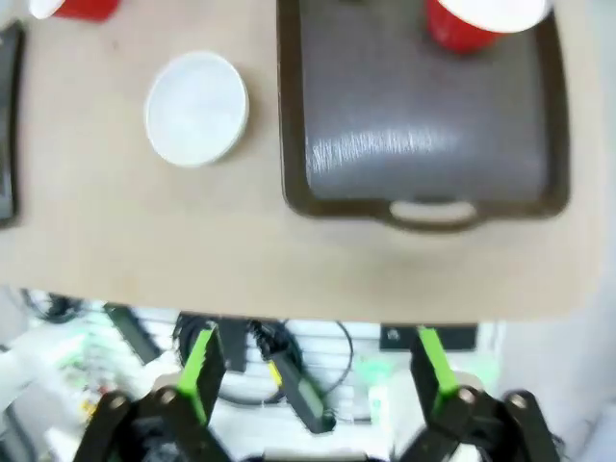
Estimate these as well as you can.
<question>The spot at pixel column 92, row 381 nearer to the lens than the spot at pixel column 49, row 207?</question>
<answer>no</answer>
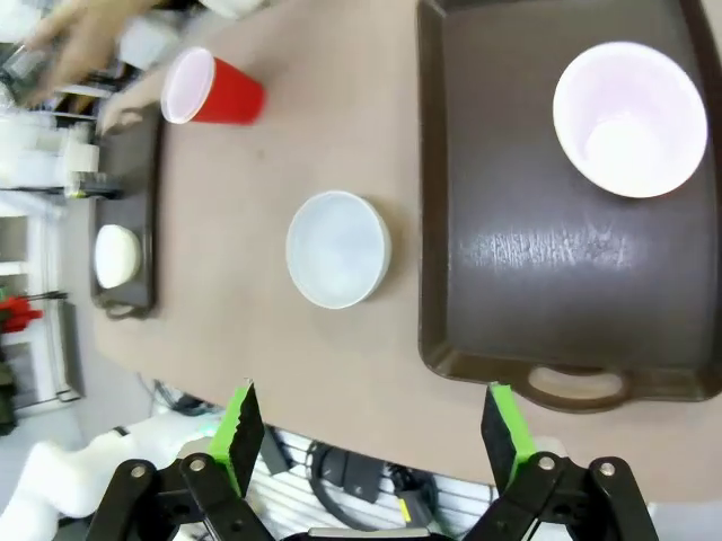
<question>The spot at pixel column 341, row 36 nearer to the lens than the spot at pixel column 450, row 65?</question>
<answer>no</answer>
